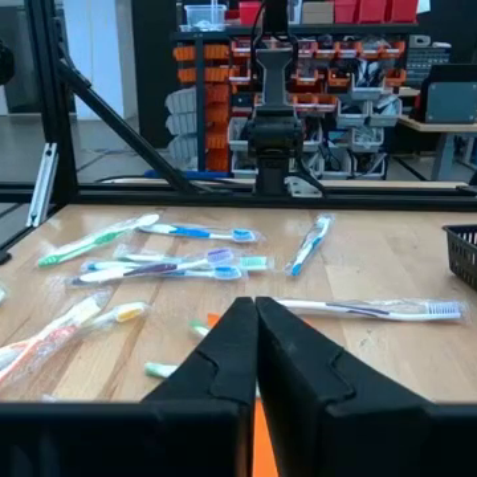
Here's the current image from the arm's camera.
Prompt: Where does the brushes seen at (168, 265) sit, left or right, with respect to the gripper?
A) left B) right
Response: A

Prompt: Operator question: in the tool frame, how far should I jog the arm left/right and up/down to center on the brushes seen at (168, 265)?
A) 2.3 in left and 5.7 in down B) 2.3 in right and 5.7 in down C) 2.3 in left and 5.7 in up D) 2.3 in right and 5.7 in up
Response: A

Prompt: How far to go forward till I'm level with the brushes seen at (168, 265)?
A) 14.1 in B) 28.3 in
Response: A

